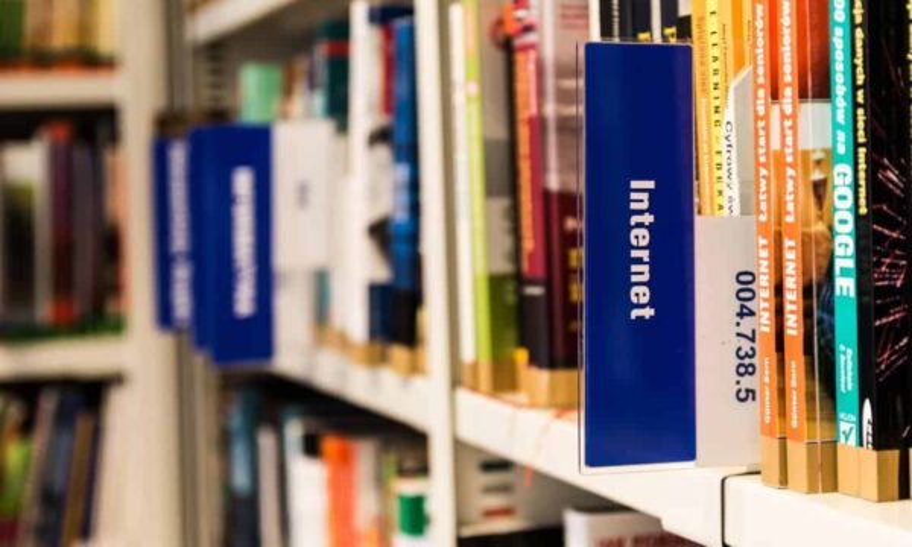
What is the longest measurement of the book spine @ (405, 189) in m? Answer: 0.23
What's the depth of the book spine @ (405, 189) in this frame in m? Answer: 1.43
